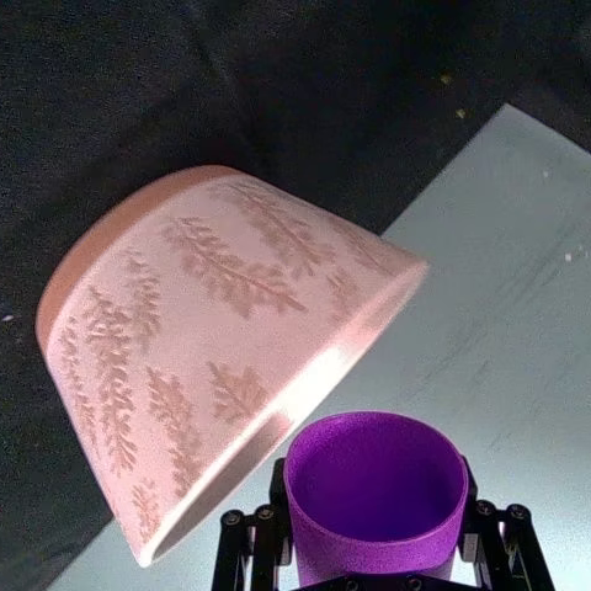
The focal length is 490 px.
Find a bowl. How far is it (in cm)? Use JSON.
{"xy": [188, 326], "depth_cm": 11.9}
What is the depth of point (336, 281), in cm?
12.6
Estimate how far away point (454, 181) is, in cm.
80.1
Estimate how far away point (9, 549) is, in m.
0.305
